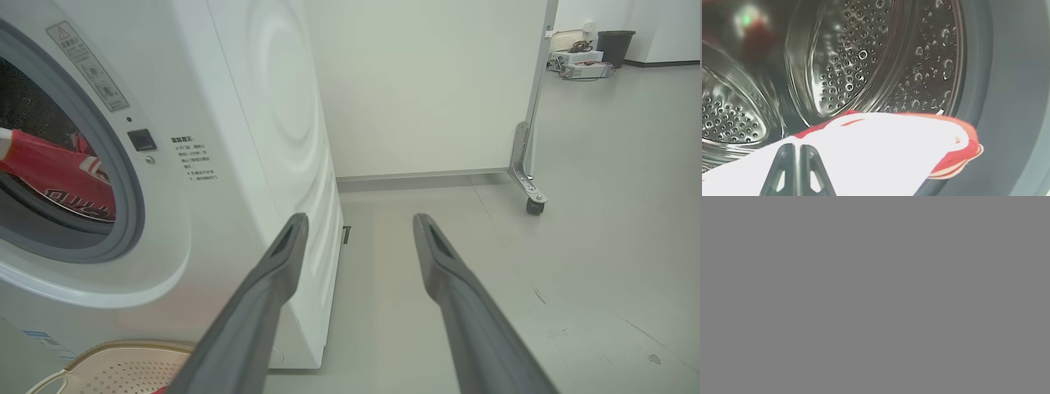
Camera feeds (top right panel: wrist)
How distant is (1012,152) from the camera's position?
17.3 cm

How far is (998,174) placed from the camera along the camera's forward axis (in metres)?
0.180

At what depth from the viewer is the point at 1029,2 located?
13.8cm

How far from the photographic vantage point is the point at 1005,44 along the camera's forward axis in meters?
0.159

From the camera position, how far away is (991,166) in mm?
184

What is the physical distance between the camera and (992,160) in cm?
18.4

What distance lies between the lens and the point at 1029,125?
162mm

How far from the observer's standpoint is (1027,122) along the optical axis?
0.533 feet
